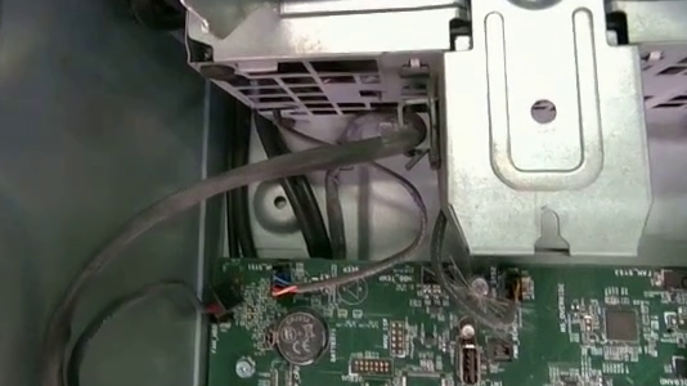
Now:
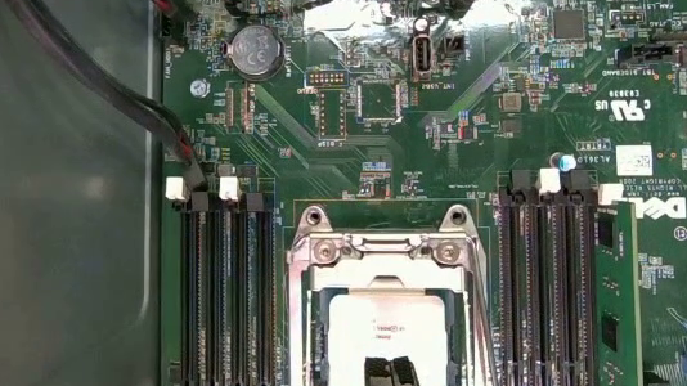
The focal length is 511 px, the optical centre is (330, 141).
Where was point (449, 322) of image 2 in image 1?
out of view
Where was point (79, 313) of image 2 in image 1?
out of view
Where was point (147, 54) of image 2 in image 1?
[194, 338]
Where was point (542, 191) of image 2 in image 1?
out of view
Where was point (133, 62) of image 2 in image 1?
[181, 359]
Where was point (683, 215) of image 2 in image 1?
out of view
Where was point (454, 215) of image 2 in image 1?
out of view
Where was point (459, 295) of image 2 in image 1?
out of view
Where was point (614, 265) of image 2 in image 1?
out of view
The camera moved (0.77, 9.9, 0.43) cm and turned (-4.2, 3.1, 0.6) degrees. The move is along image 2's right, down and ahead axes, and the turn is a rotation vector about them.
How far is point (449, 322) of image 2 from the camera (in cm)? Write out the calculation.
Match in image 1: out of view, so can't triangulate
Depth ~ 18.7 cm
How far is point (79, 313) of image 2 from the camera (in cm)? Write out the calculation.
Match in image 1: out of view, so can't triangulate
Depth ~ 15.3 cm
